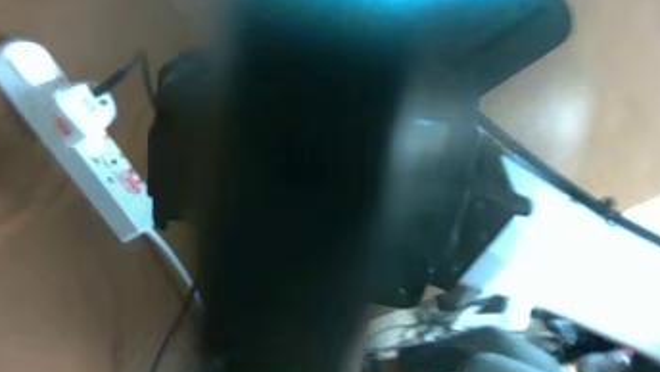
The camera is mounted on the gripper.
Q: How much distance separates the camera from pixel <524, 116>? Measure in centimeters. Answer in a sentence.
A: Pixel <524, 116> appears at a camera distance of 90.6 centimeters.
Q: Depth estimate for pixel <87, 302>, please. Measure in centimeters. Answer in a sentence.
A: Along the camera's viewing axis, pixel <87, 302> is 51.6 centimeters out.
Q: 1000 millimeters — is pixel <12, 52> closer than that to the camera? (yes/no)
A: yes
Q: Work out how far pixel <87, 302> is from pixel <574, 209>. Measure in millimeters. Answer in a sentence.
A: Pixel <87, 302> and pixel <574, 209> are 396 millimeters apart.
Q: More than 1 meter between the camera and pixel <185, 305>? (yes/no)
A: no
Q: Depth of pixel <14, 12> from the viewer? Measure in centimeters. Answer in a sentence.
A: In this image, the depth of pixel <14, 12> is roughly 61.0 centimeters.
